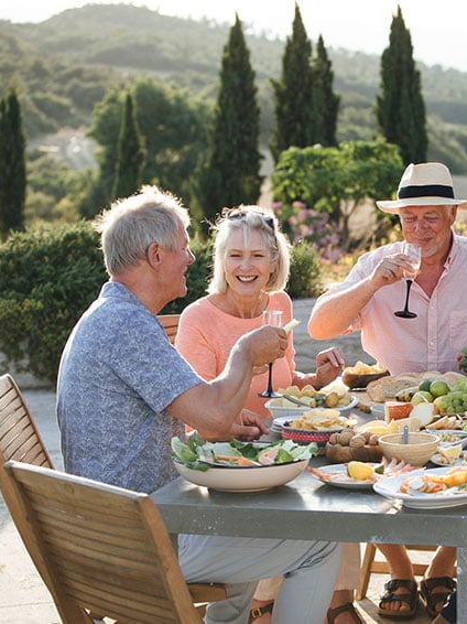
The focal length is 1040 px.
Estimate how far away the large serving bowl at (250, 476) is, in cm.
251.6
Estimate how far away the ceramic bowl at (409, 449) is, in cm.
271.1
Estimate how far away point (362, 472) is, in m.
2.602
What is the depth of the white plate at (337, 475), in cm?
255.5
